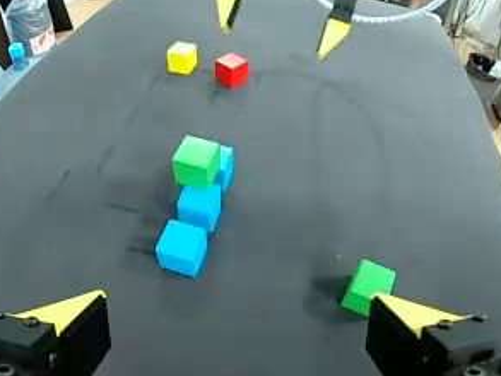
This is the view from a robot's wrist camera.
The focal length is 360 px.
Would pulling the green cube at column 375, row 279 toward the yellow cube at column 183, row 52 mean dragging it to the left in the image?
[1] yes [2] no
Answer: [1] yes
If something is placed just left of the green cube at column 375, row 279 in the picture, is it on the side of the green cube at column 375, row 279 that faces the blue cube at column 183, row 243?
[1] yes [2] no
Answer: [1] yes
